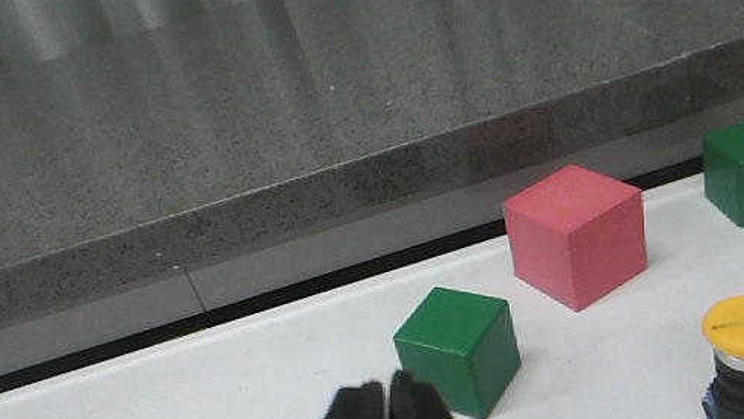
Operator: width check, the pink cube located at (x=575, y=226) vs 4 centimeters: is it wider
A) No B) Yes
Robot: B
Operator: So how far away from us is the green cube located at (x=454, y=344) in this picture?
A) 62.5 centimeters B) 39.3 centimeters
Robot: B
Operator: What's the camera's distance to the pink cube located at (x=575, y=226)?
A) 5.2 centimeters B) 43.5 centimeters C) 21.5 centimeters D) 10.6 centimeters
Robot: B
